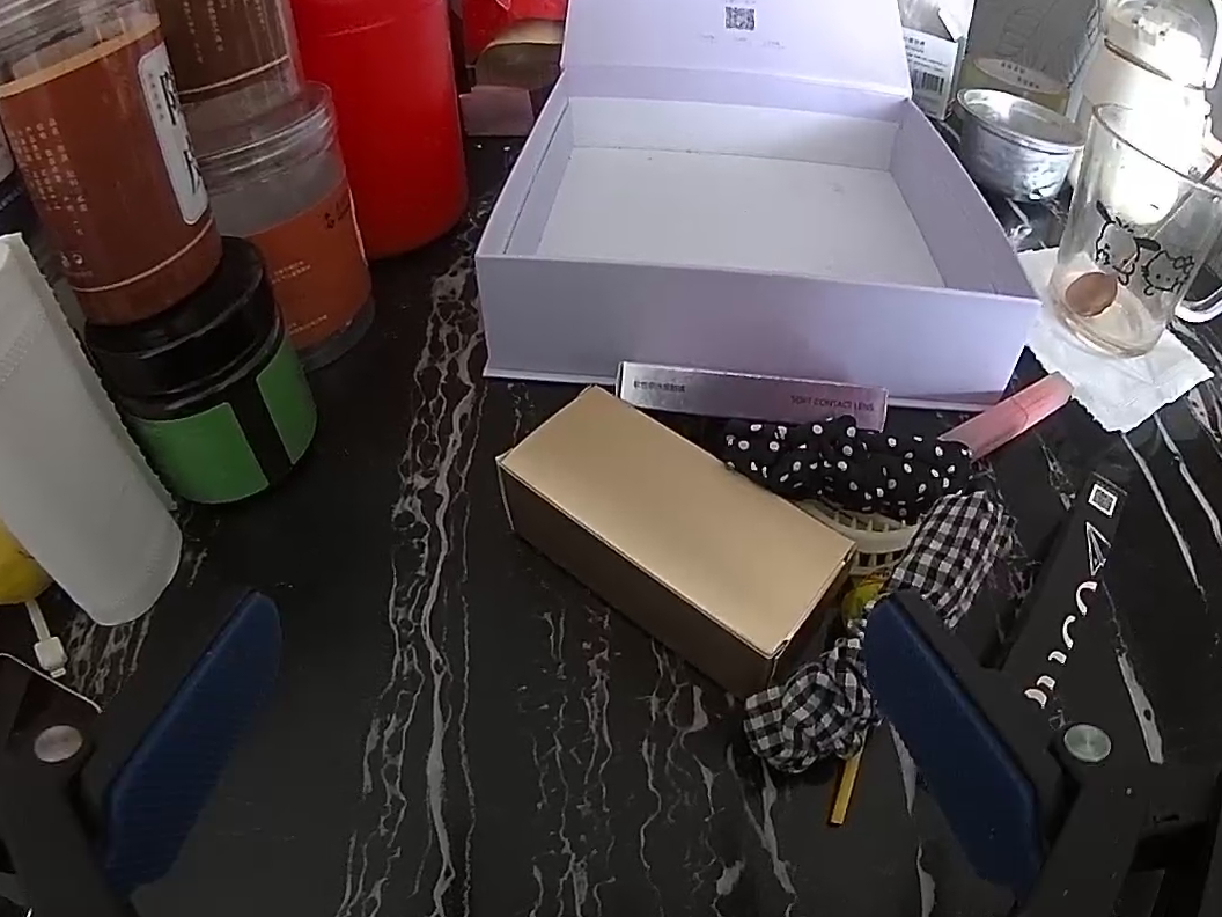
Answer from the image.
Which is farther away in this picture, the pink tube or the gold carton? The pink tube.
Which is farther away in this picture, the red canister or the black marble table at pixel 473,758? The red canister.
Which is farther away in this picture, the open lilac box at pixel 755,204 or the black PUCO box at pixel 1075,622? The open lilac box.
